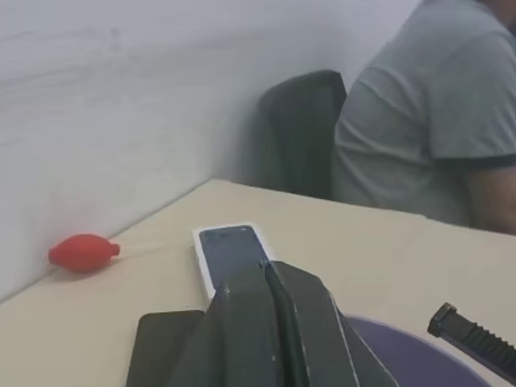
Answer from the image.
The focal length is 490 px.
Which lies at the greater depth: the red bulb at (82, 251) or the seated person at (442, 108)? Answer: seated person
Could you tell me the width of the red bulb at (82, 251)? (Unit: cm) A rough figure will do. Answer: 5
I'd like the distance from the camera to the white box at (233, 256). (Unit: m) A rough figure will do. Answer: 0.61
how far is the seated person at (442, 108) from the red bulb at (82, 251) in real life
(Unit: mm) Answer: 628
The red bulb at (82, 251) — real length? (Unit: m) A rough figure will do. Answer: 0.08
